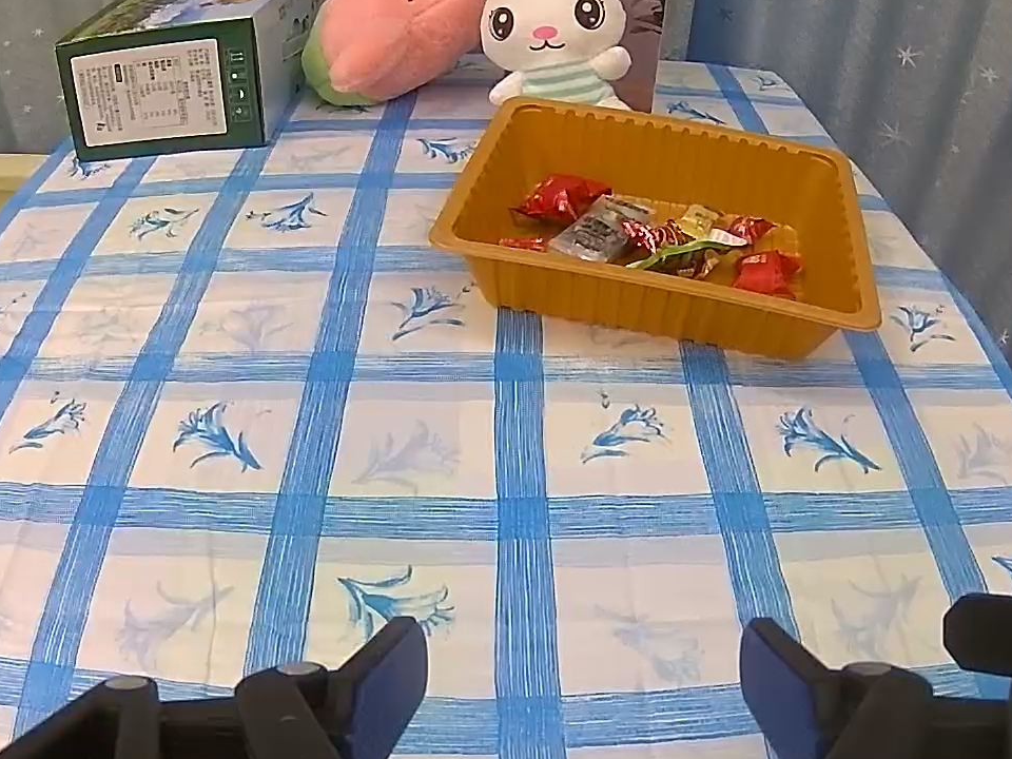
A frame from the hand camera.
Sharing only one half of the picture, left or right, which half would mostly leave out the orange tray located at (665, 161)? left
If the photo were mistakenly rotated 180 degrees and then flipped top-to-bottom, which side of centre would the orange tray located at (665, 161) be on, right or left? left
